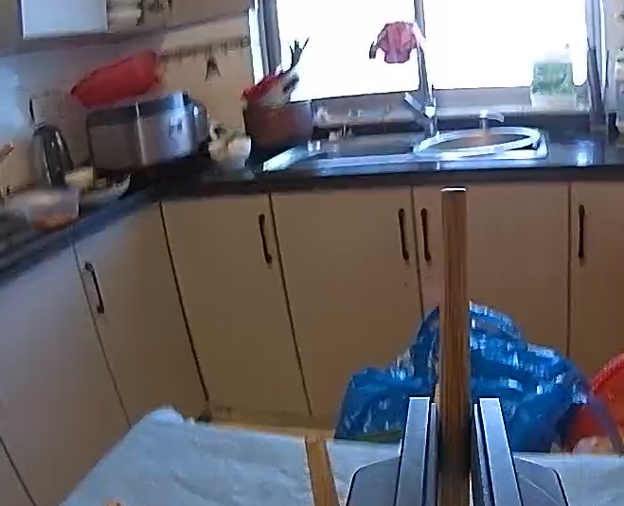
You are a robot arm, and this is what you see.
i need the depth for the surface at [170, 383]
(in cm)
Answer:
166
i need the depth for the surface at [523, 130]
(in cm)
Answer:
156
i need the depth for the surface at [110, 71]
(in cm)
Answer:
184
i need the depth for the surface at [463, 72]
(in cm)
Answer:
179
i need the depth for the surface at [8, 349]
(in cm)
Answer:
110
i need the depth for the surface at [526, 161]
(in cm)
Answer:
127
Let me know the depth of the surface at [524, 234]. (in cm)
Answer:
128
